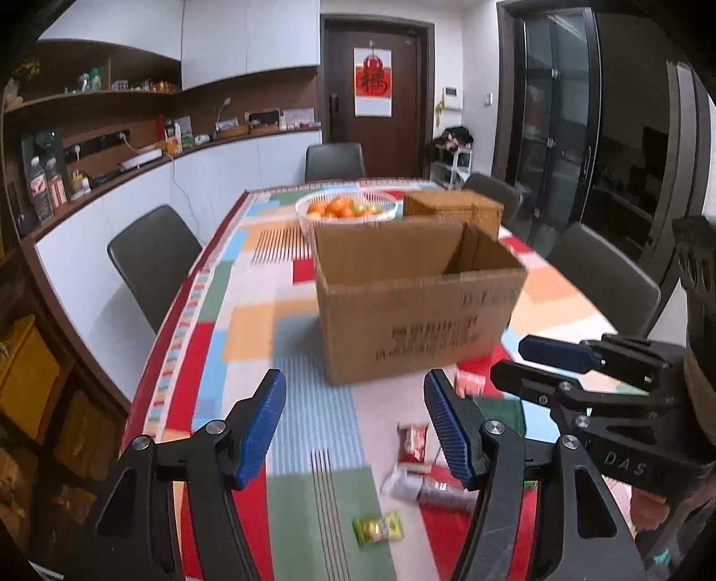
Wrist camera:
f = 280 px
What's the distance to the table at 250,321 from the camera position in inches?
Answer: Approx. 16.7 in
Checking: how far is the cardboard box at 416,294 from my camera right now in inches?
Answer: Approx. 9.8 in
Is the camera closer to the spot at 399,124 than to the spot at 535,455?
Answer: No
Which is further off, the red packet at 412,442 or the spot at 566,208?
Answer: The spot at 566,208
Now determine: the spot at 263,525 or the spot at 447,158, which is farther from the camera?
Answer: The spot at 447,158
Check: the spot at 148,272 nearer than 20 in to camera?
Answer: No
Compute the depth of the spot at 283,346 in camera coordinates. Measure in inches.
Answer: Approx. 15.1 in
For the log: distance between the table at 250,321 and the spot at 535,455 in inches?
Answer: Approx. 16.9 in
